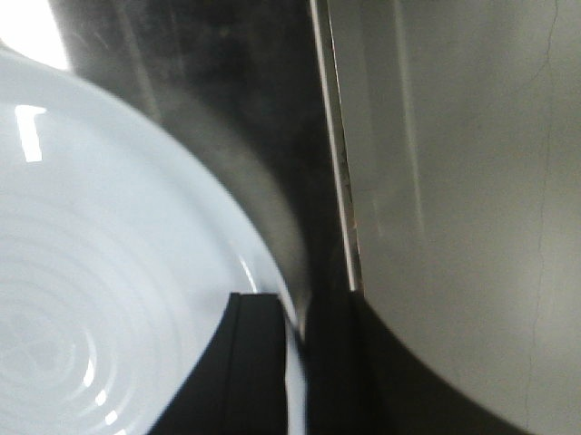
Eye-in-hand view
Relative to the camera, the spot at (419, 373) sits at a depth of 0.078 m.
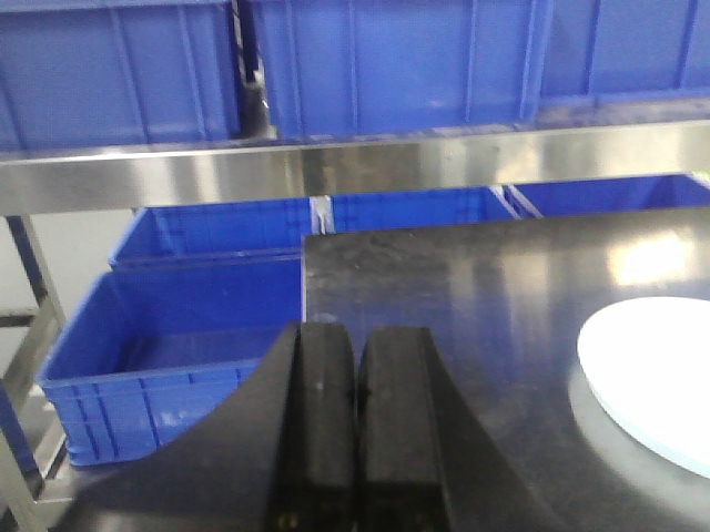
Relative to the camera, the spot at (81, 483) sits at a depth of 0.866 m.
